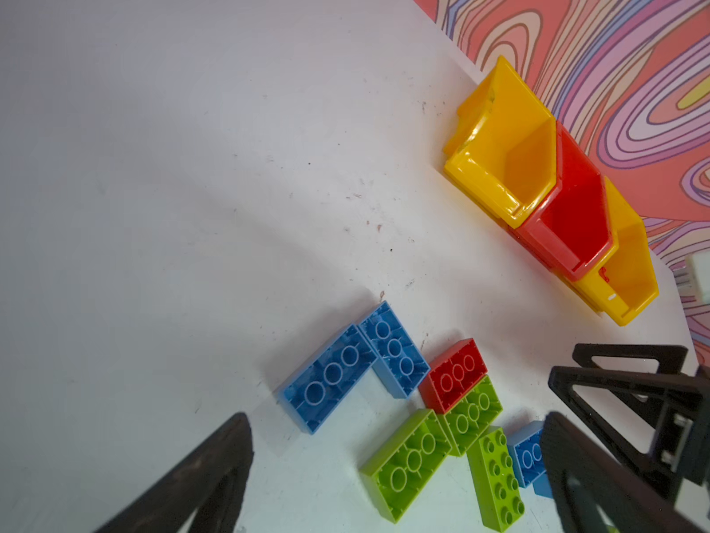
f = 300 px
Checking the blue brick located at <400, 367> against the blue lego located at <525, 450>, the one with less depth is the blue brick.
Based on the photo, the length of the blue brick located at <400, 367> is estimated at 6.4 centimetres.
